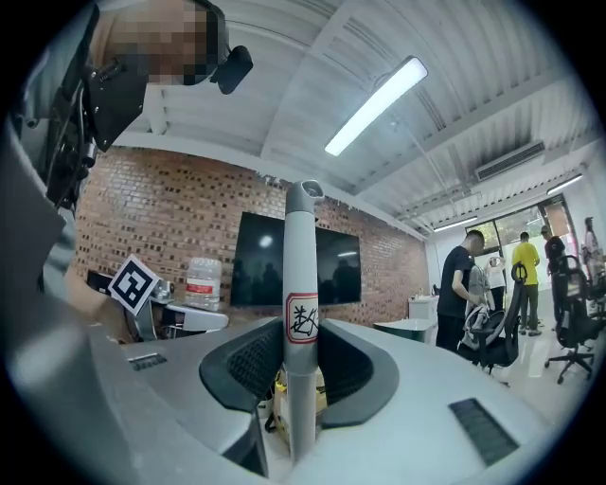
camera to pixel (x=259, y=243) distance pls
Give it in m.
Answer:
Approximately 1.12 m.
Need the farther of pixel (x=326, y=182) and the broom handle at (x=303, y=275) from the camera.
Answer:
My answer is pixel (x=326, y=182).
Estimate, in the real 3D scene, the distance from pixel (x=176, y=219) to pixel (x=429, y=205). Give it in m.
Answer:
Around 4.59 m.
Range to pixel (x=429, y=205) (m)?
Answer:
Close to 2.68 m.
